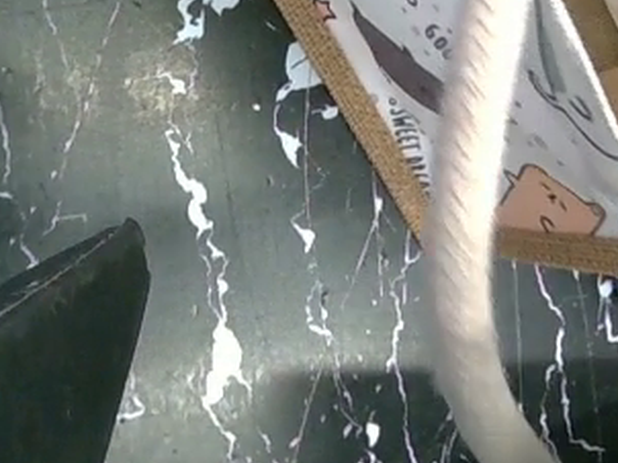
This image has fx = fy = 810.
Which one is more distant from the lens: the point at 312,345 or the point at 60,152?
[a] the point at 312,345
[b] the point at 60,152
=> a
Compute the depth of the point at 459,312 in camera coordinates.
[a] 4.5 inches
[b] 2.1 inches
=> a
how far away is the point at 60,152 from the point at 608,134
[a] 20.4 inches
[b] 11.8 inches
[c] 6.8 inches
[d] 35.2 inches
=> c
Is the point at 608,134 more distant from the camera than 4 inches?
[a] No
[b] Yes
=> b
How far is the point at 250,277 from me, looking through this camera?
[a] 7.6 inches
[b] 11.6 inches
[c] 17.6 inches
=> b
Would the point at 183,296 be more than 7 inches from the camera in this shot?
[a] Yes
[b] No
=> a
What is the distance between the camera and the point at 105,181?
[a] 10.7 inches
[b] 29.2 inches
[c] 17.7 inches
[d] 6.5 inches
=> a
